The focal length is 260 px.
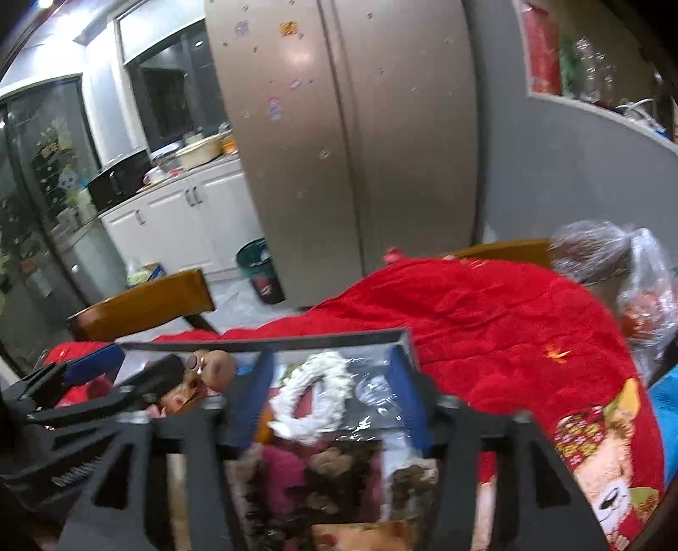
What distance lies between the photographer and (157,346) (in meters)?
0.221

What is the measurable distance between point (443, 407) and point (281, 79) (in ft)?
3.063

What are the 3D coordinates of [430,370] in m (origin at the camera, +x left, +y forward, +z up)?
(-0.081, 0.197, -0.073)

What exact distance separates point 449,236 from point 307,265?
25.33 inches

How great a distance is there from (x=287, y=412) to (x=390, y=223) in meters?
0.940

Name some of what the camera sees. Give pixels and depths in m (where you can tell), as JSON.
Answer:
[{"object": "toy", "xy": [213, 366], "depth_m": 0.190}, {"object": "white braided ring", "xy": [315, 390]}]

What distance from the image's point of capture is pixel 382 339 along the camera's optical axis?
19.7 cm

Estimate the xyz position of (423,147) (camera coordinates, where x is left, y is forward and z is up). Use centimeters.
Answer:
(-32.5, 80.4, 48.4)

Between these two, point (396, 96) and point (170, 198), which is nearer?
point (396, 96)

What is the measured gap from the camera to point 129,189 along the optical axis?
1225mm

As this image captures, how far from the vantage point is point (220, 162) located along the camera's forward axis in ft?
3.960

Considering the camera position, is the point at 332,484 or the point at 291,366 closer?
the point at 332,484

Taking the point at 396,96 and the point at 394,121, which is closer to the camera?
the point at 396,96

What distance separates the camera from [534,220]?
2.133 ft

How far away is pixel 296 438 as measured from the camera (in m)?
0.145

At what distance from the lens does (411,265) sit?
246 millimetres

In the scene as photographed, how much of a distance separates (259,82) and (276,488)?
971 mm

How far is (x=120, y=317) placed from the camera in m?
0.403
